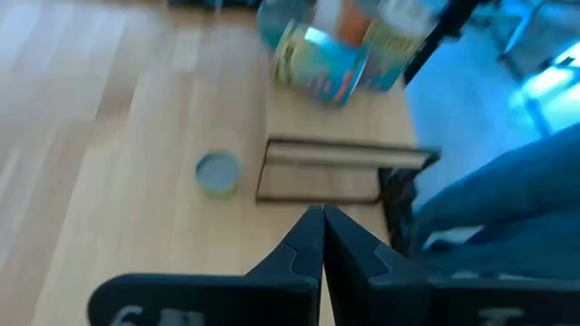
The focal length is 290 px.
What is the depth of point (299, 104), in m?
0.37
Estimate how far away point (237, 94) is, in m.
0.55
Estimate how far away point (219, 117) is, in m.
0.52
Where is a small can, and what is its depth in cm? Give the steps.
Pixel: (319, 64)
Edges: (277, 47), (357, 80)
Size in pixels = √((357 − 277)² + (80 − 47)²) = 87 px
Physical size ≈ 10.0 cm
Depth = focal length × physical size / size in pixels = 290 × 10.0 / 87 = 33.3 cm
